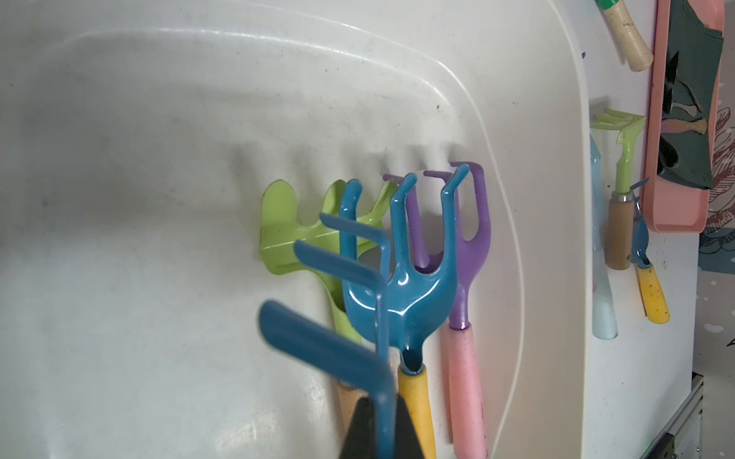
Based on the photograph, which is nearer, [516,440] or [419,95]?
[419,95]

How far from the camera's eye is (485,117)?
210 mm

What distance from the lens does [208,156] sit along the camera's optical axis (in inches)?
5.75

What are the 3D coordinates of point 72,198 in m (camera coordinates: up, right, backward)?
(0.011, -0.110, -0.124)

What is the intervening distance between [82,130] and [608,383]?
0.548 meters

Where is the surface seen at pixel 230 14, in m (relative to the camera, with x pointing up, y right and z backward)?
(0.089, -0.060, -0.144)

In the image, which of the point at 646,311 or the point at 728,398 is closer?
the point at 646,311

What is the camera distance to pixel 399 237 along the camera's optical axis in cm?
17.3

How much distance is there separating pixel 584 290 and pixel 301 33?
0.208 meters

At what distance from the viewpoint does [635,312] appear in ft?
1.419

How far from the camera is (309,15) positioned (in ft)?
0.510

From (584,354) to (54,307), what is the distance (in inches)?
10.29

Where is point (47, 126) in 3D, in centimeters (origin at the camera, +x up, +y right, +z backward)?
(3.5, -11.5, -12.0)

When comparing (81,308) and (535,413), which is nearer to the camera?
(81,308)

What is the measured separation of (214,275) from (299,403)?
0.080 m

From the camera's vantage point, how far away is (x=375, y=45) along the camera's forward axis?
0.178 m

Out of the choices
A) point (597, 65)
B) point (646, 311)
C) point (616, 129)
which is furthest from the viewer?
point (646, 311)

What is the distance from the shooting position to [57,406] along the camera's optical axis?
125 mm

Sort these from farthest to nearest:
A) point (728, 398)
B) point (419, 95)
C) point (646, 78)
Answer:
1. point (728, 398)
2. point (646, 78)
3. point (419, 95)

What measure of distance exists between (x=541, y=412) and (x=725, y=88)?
771 millimetres

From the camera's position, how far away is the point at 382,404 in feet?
0.264

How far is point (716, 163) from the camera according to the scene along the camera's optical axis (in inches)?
23.58

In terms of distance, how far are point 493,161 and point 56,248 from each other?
227mm
